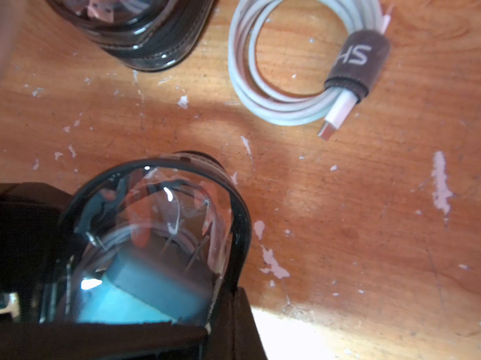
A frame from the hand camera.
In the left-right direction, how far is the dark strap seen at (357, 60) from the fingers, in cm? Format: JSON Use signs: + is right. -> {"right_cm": 5.2}
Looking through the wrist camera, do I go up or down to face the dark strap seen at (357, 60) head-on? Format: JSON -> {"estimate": "up"}
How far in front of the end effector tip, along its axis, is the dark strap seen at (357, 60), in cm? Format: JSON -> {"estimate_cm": 4.0}
